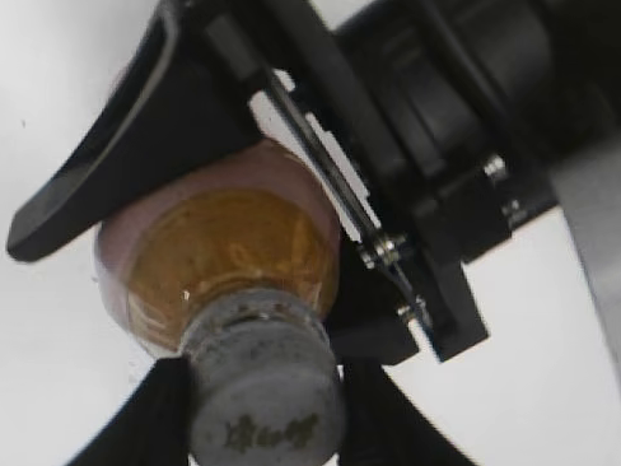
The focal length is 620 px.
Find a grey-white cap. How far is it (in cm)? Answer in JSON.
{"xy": [266, 425], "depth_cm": 10.3}
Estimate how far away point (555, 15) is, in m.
0.115
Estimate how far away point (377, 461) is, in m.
0.088
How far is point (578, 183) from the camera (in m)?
0.082
